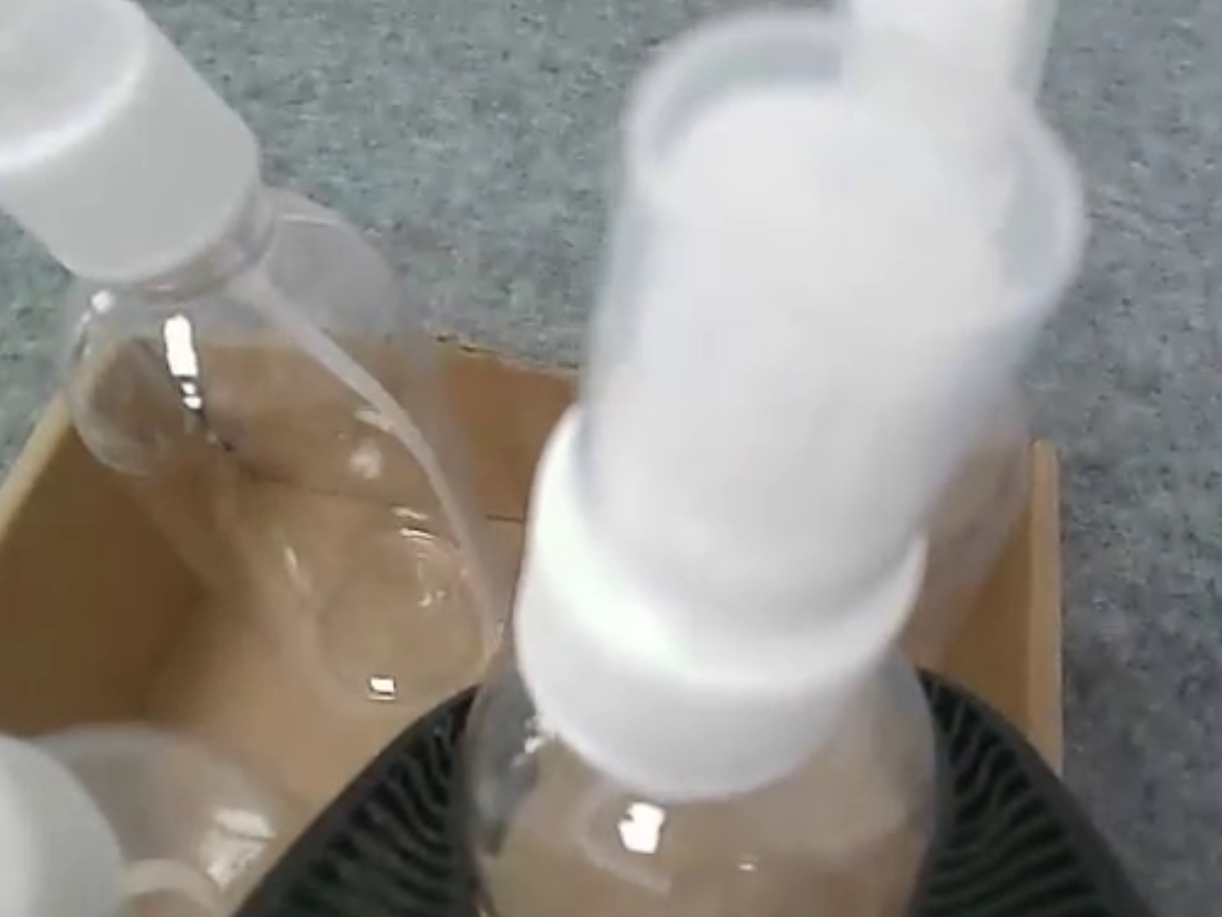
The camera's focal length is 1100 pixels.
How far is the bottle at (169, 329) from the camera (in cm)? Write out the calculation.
Physical size ≈ 3.9 cm
Edges: (73, 414), (312, 205)
Size in the image = √((312 - 73)² + (414 - 205)²) = 317 px
Distance = focal length · physical size / size in the image = 1100 · 3.9 / 317 = 13.5 cm
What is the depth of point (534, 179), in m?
0.30
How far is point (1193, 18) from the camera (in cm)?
37.4
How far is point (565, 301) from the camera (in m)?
0.27
